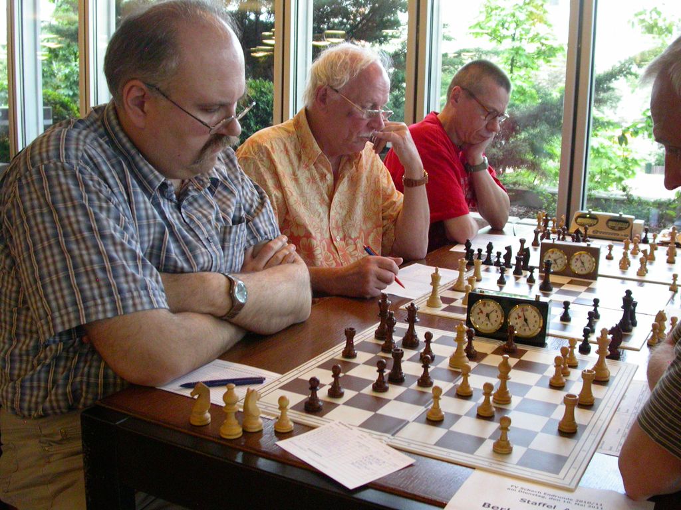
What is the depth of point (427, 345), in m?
1.240
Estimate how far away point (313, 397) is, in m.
1.072
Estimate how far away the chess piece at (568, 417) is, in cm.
102.0
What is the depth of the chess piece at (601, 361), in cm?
121.1
